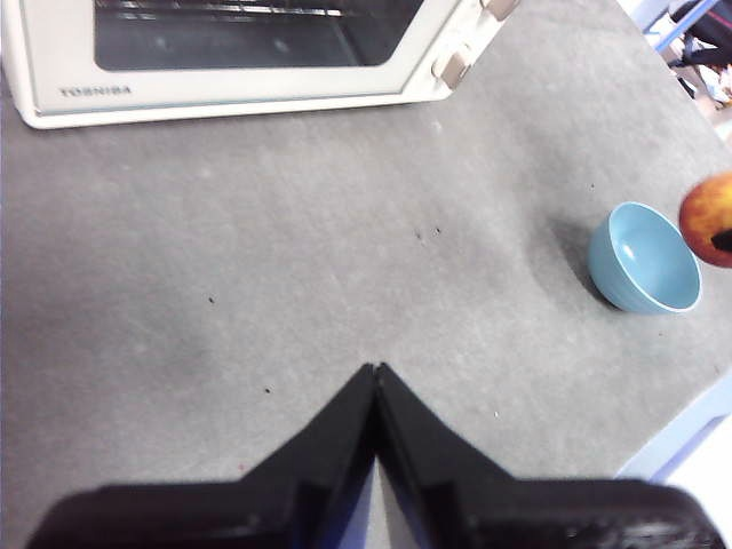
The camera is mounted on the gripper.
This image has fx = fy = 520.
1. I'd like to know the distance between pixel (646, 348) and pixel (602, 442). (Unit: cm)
13.1 cm.
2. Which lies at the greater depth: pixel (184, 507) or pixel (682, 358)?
Pixel (682, 358).
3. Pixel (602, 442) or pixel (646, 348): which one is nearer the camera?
Pixel (602, 442).
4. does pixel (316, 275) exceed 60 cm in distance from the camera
No.
